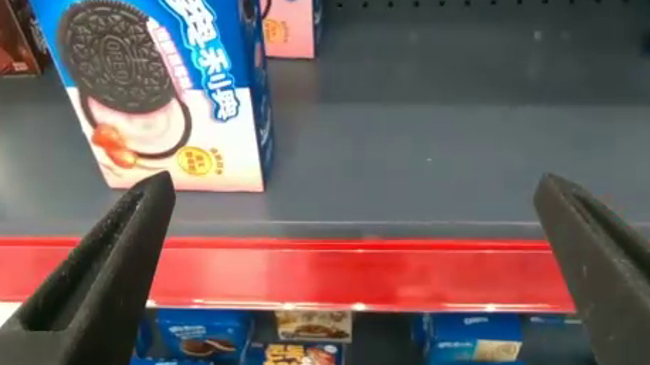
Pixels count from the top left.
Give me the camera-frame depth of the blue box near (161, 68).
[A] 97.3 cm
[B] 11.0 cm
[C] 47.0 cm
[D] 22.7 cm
[D]
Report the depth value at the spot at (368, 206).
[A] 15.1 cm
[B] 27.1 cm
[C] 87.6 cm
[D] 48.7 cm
[B]
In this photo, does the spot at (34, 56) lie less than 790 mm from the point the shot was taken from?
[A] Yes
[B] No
[A]
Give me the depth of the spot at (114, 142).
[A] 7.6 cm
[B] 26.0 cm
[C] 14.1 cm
[B]
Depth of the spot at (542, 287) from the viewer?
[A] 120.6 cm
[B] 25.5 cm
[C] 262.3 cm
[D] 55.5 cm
[B]
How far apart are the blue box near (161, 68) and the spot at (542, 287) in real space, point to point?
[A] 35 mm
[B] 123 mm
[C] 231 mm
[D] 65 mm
[C]
